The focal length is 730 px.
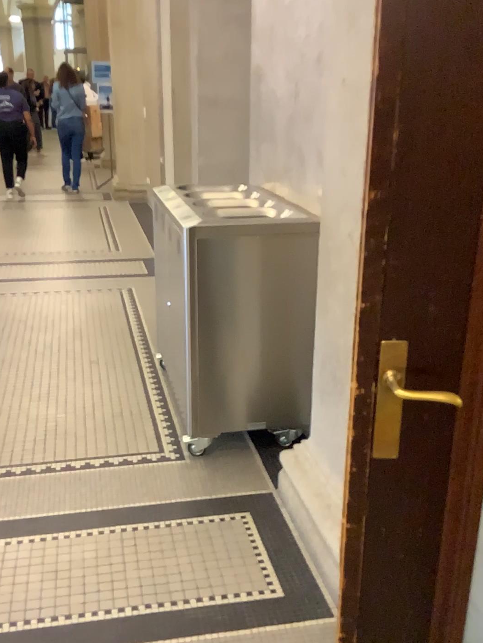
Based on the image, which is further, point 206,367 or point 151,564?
point 206,367

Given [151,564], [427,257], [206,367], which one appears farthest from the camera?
[206,367]

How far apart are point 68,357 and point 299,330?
5.88ft

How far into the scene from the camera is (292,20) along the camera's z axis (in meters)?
3.22

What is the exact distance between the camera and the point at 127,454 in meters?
3.13

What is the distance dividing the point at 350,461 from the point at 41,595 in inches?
52.7

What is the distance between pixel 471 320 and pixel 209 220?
1.69 m

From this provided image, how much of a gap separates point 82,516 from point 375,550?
59.7 inches

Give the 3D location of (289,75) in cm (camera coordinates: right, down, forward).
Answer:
(21, -108, 328)

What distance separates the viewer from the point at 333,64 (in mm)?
2265

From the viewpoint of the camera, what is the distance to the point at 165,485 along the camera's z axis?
114 inches

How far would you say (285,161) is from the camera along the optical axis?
11.0 feet

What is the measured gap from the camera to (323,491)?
7.68 feet

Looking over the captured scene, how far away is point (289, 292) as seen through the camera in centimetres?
292

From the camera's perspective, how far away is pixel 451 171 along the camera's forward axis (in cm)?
122

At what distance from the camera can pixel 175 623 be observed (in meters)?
2.15

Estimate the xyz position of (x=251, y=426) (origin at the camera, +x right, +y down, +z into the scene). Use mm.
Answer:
(41, 450, 3110)

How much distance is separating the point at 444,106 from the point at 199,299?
5.73 feet

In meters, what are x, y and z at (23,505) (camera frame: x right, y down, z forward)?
(-0.82, 0.70, 2.73)

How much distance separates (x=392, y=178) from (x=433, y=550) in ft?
2.44

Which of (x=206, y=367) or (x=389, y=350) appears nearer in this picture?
(x=389, y=350)

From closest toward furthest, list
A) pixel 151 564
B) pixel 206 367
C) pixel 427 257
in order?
pixel 427 257 < pixel 151 564 < pixel 206 367

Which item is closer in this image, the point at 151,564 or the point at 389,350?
the point at 389,350
